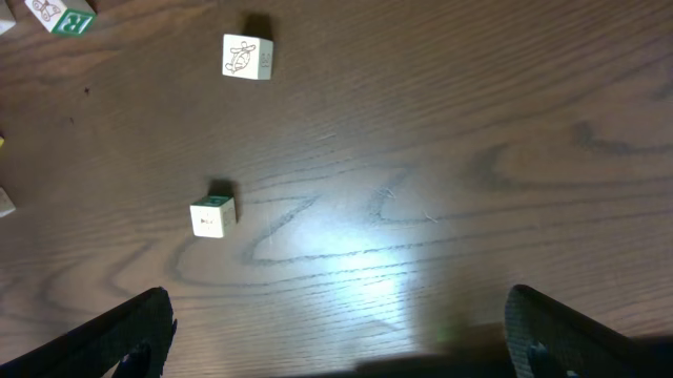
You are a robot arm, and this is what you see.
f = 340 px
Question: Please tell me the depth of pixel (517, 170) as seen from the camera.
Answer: The camera is 27.0 cm from pixel (517, 170).

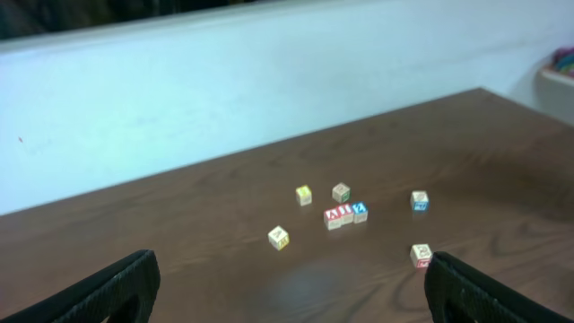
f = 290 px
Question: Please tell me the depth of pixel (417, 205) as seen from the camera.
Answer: The camera is 64.5 cm from pixel (417, 205).

